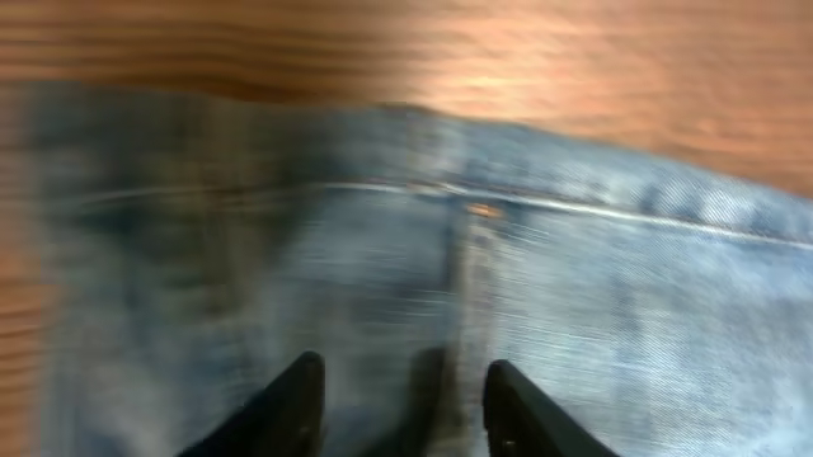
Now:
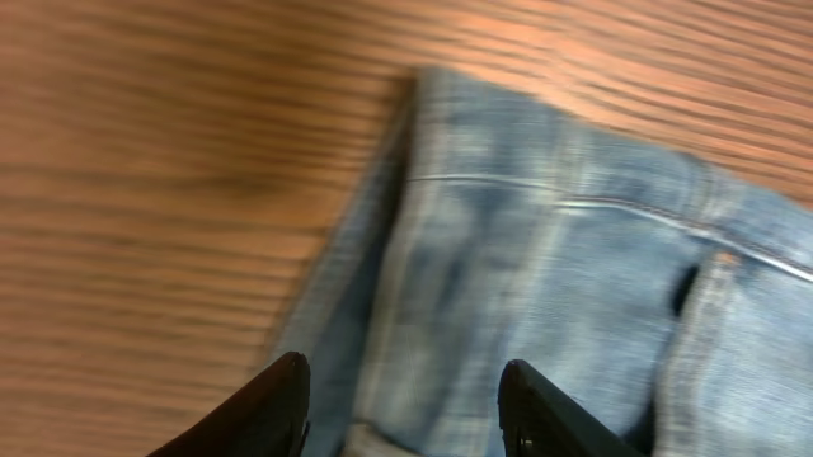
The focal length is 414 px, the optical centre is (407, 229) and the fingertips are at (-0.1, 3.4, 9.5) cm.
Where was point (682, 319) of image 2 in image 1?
[453, 288]
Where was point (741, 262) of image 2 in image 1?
[502, 211]
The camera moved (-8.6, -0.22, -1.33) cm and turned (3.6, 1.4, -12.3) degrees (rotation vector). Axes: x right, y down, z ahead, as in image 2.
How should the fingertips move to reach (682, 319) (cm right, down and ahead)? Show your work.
Same point in image 1: (453, 288)
Lens distortion: small
With the camera's turn undone = (453, 288) rotated by (-3.6, -1.4, 12.3) degrees = (427, 322)
Disparity in x = 427 − 682 = -255 px
Pixels from centre = 427 − 407 = 20 px
Depth = (focal length × move right − pixels from centre × move ahead) ÷ disparity = (414 × (-8.6) − 20 × (-1.33)) ÷ (-255) = (-3560.4 − (-26.6)) ÷ (-255) = -3533.8 ÷ (-255) = 13.9 cm
Right of the camera = (x − centre x) × depth ÷ focal length = (682 − 407) × 13.9 ÷ 414 = 9.2 cm
Down from the camera = (y − centre y) × depth ÷ focal length = (319 − 229) × 13.9 ÷ 414 = 3.0 cm
From the fingertips = (right, down, depth) − fingertips = (9.2, 3.0, 13.9) − (-0.1, 3.4, 9.5) = (9.3, -0.4, 4.4) cm
Would closing now pinch that exact spot? no
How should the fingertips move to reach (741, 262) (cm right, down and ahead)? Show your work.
Same point in image 1: (502, 211)
Lens distortion: small
With the camera's turn undone = (502, 211) rotated by (-3.6, -1.4, 12.3) degrees = (490, 256)
Disparity in x = 490 − 741 = -251 px
Pixels from centre = 490 − 407 = 83 px
Depth = (focal length × move right − pixels from centre × move ahead) ÷ disparity = (414 × (-8.6) − 83 × (-1.33)) ÷ (-251) = (-3560.4 − (-110.39)) ÷ (-251) = -3450.01 ÷ (-251) = 13.7 cm
Right of the camera = (x − centre x) × depth ÷ focal length = (741 − 407) × 13.7 ÷ 414 = 11.1 cm
Down from the camera = (y − centre y) × depth ÷ focal length = (262 − 229) × 13.7 ÷ 414 = 1.1 cm
From the fingertips = (right, down, depth) − fingertips = (11.1, 1.1, 13.7) − (-0.1, 3.4, 9.5) = (11.2, -2.3, 4.2) cm
Would closing now pinch that exact spot? no
